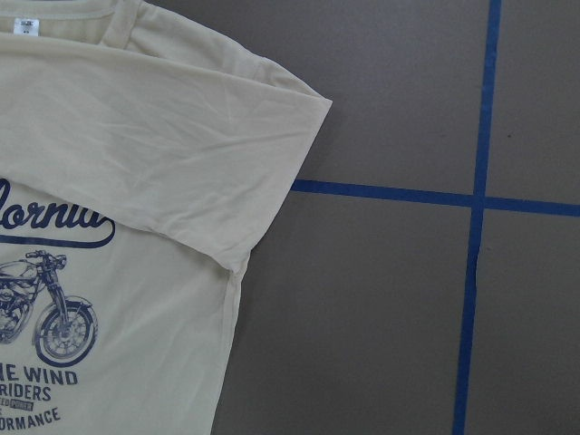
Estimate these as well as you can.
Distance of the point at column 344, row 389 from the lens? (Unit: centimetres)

Approx. 34 centimetres.

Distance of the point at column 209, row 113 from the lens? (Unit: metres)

Approx. 0.34 metres.

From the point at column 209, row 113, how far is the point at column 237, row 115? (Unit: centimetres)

Approx. 2 centimetres.

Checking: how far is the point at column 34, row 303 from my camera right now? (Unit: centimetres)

Approx. 34 centimetres.

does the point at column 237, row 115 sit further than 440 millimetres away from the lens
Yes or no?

No.

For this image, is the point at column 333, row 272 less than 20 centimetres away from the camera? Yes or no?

No.

